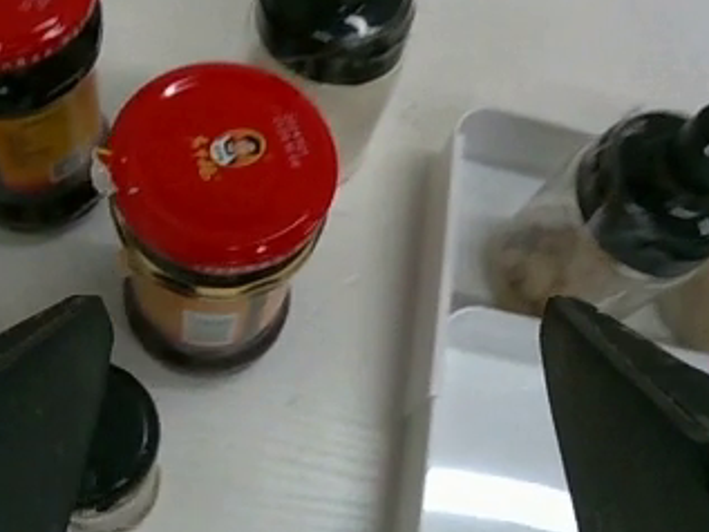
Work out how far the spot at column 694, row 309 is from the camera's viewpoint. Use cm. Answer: 39.0 cm
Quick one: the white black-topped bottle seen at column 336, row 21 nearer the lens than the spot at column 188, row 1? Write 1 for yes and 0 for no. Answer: 1
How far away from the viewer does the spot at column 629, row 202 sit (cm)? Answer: 29.8 cm
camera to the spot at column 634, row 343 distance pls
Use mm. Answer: 117 mm
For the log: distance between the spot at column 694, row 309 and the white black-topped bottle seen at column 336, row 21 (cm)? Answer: 21.0 cm
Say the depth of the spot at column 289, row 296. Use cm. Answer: 36.5 cm
